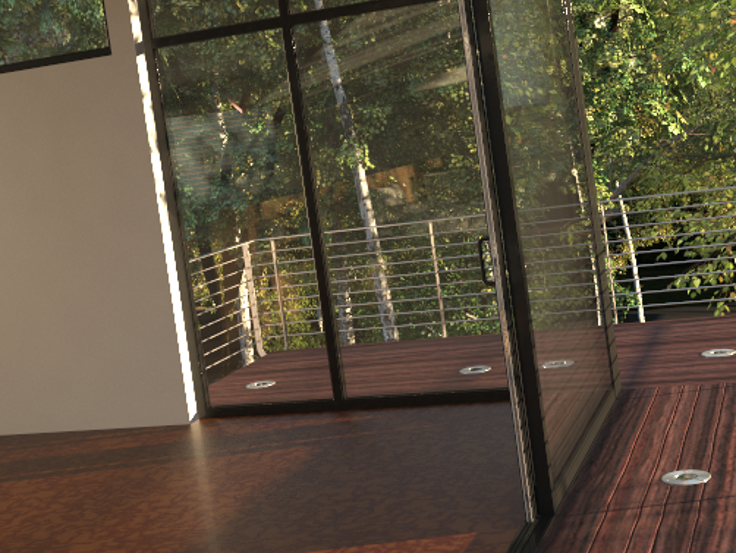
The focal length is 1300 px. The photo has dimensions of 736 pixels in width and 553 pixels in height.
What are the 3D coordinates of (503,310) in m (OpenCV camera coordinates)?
(0.46, 0.11, 4.41)

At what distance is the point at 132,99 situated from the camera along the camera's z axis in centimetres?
670

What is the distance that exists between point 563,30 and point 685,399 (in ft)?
5.76

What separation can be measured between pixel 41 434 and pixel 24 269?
91 cm

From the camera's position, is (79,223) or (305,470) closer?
(305,470)

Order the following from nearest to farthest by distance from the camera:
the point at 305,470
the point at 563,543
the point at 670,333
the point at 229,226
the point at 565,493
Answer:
the point at 563,543 < the point at 565,493 < the point at 305,470 < the point at 229,226 < the point at 670,333

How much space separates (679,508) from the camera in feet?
14.6

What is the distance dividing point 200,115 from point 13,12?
4.01ft

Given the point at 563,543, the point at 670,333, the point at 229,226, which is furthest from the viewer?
the point at 670,333

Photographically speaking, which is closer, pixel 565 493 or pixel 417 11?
pixel 565 493

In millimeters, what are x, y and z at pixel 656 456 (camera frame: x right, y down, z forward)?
(1111, 693, 5084)

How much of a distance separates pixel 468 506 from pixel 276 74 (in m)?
2.69

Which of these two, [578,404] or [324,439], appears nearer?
[578,404]

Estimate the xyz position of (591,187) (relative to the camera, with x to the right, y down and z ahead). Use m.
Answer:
(1.04, -0.42, 6.06)

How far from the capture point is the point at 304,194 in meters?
6.60

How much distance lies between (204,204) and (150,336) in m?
0.76

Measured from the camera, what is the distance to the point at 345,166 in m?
6.51

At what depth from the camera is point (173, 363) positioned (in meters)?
6.85

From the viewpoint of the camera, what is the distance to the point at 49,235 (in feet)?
22.9

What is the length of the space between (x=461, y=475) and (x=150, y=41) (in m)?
2.94

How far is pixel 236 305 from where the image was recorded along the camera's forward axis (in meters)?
6.81

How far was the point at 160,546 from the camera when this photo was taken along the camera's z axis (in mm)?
4824

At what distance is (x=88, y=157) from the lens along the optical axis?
6828mm
